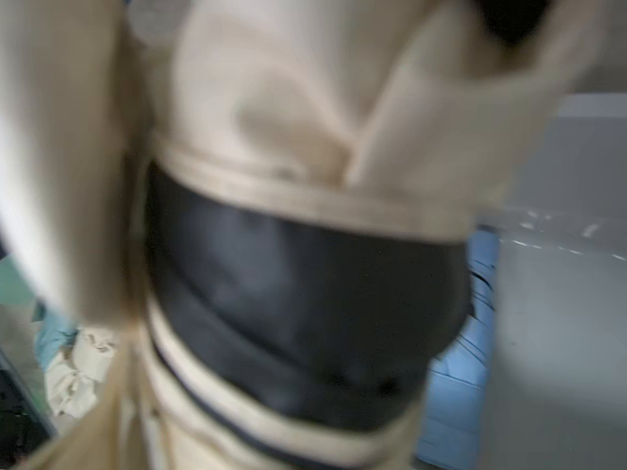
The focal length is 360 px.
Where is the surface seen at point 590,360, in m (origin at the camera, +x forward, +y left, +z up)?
(0.274, -0.191, -0.082)

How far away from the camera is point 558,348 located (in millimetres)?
281

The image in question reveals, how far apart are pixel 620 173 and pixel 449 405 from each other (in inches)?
8.26

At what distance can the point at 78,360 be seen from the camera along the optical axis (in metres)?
0.369

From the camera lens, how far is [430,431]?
0.249 metres

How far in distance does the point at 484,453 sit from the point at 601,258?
0.158 m

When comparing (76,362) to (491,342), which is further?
(76,362)

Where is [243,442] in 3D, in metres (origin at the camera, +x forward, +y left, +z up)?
(0.058, 0.012, -0.033)

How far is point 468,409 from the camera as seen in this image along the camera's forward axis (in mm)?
251

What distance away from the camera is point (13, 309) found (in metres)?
0.505

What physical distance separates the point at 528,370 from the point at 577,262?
0.275 feet

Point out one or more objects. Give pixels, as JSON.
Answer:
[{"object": "folded cream umbrella", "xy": [287, 285]}]

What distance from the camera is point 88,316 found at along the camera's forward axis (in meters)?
0.063

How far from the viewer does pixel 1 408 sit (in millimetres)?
440

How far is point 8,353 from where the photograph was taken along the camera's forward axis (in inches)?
19.03

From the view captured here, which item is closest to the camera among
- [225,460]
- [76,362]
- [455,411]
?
[225,460]

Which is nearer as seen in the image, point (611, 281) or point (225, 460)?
point (225, 460)

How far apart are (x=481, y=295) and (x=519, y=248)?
6.3 centimetres
